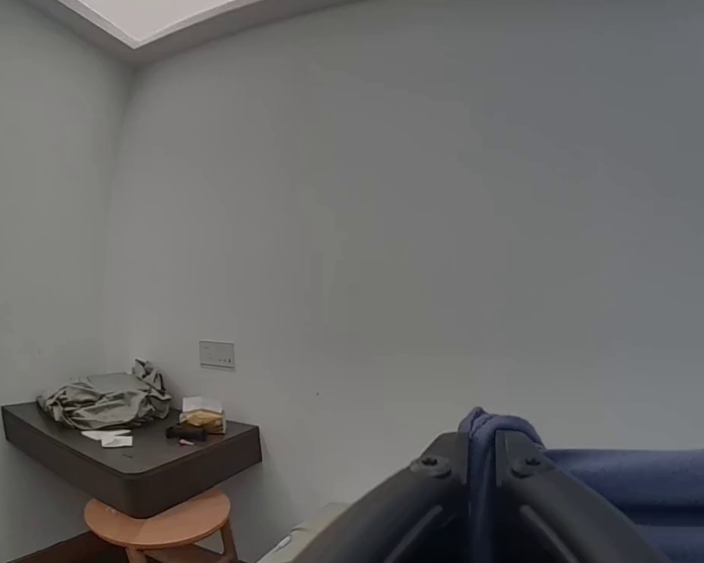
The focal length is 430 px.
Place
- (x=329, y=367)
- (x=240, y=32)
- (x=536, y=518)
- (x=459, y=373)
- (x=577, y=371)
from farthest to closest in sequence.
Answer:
1. (x=240, y=32)
2. (x=329, y=367)
3. (x=459, y=373)
4. (x=577, y=371)
5. (x=536, y=518)

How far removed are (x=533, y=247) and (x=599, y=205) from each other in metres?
0.240

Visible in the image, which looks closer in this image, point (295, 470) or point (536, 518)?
point (536, 518)

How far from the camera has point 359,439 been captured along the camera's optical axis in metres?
1.396

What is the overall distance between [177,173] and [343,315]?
991mm

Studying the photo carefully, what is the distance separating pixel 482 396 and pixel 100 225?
73.47 inches

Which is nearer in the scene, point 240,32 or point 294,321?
point 294,321

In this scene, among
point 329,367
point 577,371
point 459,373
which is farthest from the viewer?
point 329,367

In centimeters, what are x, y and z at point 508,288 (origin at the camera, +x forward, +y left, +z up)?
(121.8, -45.6, -2.3)

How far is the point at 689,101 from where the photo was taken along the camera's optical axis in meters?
0.991

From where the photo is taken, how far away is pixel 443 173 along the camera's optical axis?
1318 mm

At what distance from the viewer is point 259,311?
1.567 metres

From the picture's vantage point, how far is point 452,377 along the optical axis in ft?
4.187

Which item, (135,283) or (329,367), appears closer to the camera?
(329,367)

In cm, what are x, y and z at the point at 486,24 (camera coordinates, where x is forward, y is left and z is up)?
(128.5, -42.0, 90.3)

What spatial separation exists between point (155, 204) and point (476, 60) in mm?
1446

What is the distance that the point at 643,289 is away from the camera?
105.0cm

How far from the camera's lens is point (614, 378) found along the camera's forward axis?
1.074 meters

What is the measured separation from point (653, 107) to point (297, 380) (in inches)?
58.88

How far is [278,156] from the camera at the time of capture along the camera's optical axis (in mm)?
1574

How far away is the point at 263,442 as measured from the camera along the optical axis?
155.1 centimetres

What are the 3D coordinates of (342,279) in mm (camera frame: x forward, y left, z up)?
(1439, 32, 5)

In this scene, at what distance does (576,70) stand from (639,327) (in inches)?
33.59
